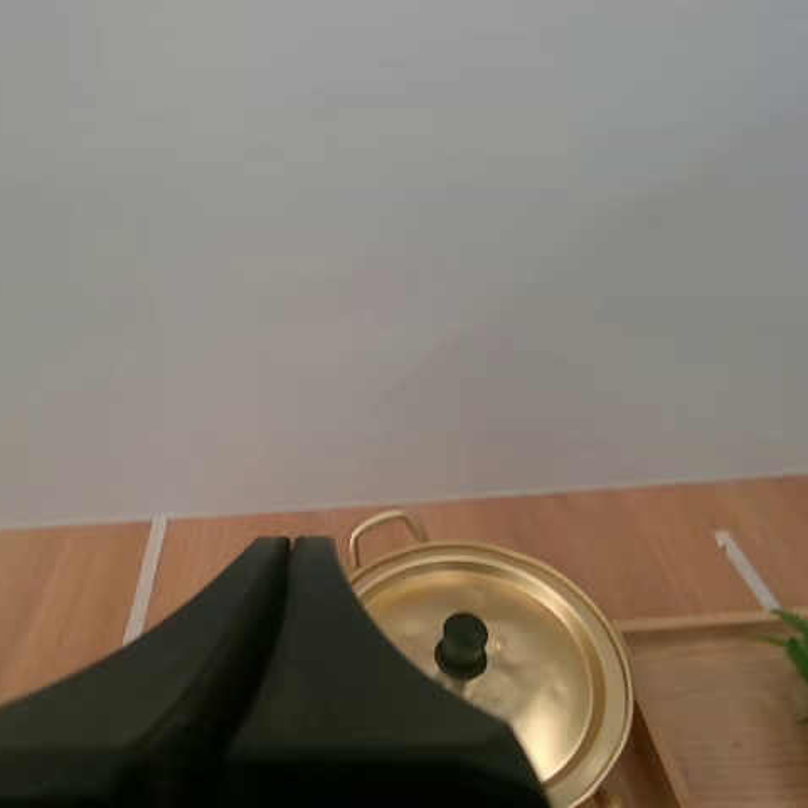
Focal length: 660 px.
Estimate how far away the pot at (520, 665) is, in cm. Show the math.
True size ≈ 15.7 cm
Edges: (415, 545), (621, 751)
Apparent size = √((621 − 415)² + (751 − 545)²) = 291 px
Depth = focal length × true size ÷ apparent size = 660 × 15.7 ÷ 291 = 35.6 cm
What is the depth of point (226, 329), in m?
0.447
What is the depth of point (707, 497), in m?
0.542
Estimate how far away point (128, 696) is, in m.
0.062
